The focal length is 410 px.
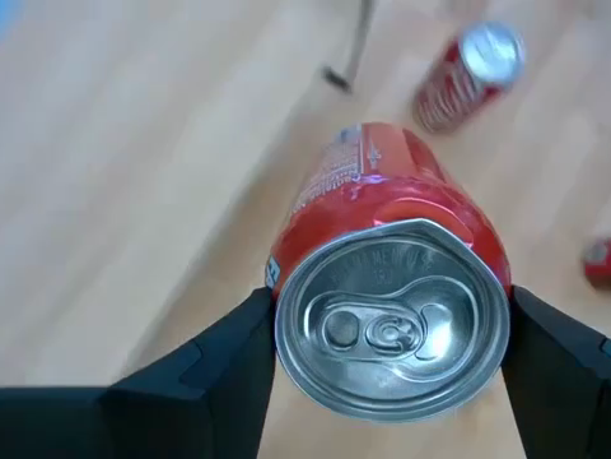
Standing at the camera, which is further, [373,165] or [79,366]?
[79,366]

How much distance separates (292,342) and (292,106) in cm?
22.4

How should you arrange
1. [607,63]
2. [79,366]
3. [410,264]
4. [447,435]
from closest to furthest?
[410,264]
[79,366]
[447,435]
[607,63]

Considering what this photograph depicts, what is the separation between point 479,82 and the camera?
1.065ft

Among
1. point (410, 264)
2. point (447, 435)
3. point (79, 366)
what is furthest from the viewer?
point (447, 435)

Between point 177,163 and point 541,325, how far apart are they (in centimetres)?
25.4

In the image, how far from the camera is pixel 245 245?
0.43 metres

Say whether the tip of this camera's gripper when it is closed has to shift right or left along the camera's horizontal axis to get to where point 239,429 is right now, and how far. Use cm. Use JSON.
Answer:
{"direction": "left", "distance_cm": 2.9}

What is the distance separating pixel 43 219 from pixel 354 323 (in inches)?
10.40

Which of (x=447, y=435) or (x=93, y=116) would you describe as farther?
(x=447, y=435)

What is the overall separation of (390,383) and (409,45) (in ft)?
1.45

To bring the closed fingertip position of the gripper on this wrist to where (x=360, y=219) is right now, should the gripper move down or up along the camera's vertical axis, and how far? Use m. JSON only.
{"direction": "up", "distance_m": 0.022}

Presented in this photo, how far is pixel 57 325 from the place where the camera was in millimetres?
278

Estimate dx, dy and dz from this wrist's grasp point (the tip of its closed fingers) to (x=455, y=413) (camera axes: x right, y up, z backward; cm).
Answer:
(14.0, -17.4, -31.1)

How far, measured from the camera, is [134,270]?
281 millimetres

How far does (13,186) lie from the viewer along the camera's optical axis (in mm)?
283

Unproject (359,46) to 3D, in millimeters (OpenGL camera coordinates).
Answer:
(60, 202, -452)

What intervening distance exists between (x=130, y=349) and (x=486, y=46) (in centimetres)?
35.0

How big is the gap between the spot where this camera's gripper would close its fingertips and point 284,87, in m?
0.22

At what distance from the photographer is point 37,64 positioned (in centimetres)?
28.9

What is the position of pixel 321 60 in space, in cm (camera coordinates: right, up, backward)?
(1.2, 12.0, -29.3)

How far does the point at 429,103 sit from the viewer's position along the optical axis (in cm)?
39.9

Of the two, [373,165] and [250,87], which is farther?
[250,87]

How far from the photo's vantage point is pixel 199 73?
290 millimetres

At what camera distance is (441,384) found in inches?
3.68

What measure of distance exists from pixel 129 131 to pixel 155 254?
85 mm

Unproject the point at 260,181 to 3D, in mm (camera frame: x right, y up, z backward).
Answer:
(-46, 50, -438)
